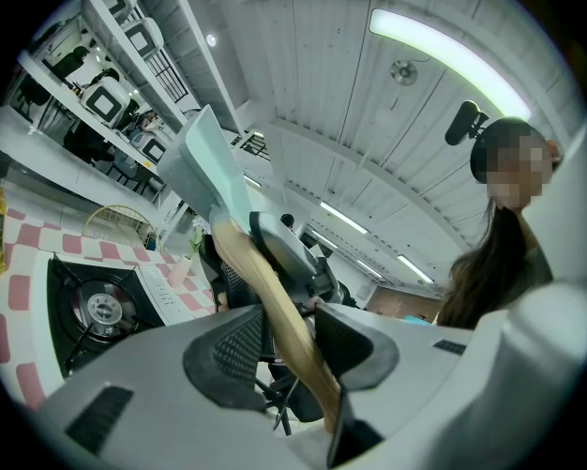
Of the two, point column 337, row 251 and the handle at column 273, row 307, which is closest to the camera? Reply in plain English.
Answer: Of point column 337, row 251 and the handle at column 273, row 307, the camera is closer to the handle at column 273, row 307.
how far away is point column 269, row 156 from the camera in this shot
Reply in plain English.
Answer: Point column 269, row 156 sits 9.4 ft from the camera.
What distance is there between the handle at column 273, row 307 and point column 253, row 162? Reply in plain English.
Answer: The vector from the handle at column 273, row 307 to point column 253, row 162 has a length of 16.6 ft.
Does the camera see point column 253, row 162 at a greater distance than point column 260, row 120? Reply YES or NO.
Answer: YES
